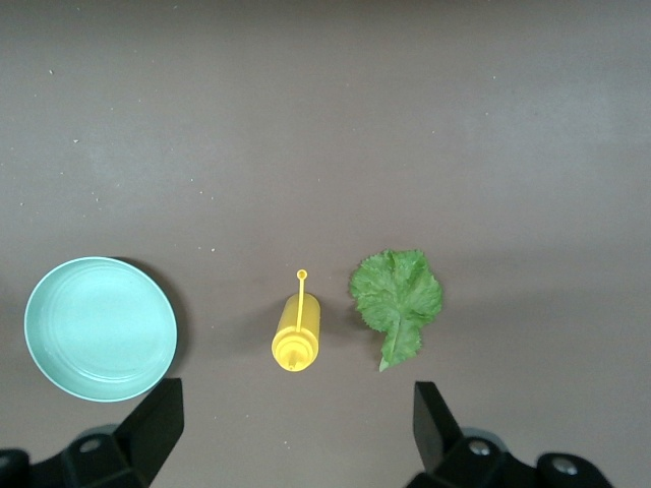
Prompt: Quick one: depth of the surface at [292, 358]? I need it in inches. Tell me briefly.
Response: The distance from the camera to the surface at [292, 358] is 15.1 inches.

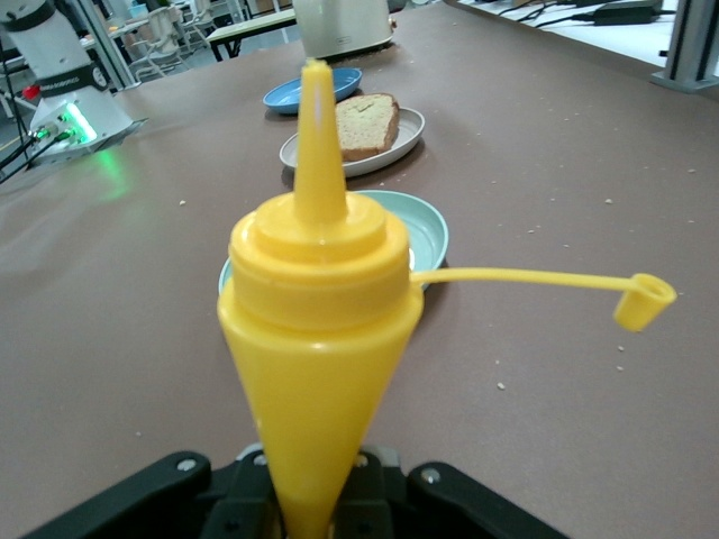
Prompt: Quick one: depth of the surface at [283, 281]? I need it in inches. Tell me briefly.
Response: The distance from the camera to the surface at [283, 281] is 3.0 inches.

